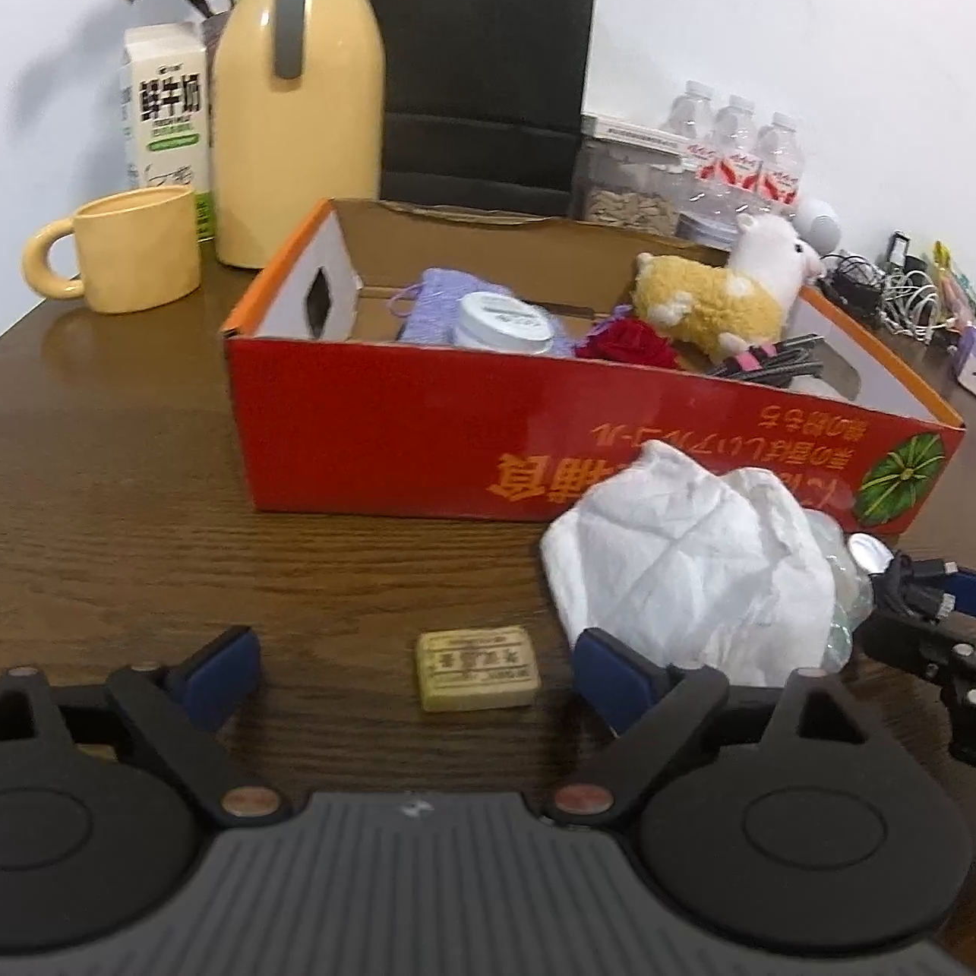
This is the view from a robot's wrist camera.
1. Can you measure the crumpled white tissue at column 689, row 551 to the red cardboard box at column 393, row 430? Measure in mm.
roughly 97 mm
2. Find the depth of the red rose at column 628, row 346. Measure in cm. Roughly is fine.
Approximately 27 cm.
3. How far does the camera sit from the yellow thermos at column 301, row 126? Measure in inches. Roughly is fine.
14 in, roughly.
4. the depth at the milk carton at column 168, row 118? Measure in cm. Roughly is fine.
40 cm from the camera.
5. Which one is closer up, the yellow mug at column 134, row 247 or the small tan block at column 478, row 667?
Going with the small tan block.
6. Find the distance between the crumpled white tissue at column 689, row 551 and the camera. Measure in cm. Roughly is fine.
That's 14 cm.
